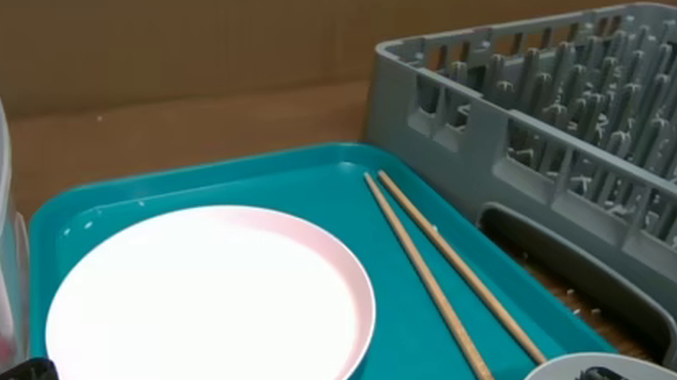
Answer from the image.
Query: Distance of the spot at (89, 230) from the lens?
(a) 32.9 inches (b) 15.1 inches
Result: b
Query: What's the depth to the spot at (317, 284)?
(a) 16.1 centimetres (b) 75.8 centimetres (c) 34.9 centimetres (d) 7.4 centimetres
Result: c
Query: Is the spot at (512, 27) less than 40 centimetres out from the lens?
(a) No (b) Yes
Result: a
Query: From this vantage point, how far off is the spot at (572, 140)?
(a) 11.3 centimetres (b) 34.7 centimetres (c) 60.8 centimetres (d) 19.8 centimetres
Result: b
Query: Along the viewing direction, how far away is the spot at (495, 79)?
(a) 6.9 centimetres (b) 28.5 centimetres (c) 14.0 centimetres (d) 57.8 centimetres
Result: d
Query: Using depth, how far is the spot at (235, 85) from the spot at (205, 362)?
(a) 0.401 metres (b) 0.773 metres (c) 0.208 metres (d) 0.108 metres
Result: a
